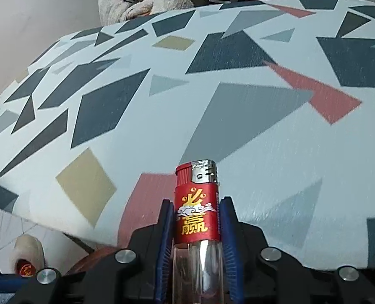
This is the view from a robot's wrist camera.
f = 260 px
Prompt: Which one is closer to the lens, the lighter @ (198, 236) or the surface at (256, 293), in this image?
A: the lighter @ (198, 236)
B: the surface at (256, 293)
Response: B

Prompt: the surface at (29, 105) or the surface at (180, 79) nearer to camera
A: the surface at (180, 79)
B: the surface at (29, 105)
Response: A

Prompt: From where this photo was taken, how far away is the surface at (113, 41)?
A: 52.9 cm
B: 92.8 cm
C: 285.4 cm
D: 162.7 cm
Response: A

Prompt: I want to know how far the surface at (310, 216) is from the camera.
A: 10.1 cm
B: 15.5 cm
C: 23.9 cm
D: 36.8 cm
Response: B

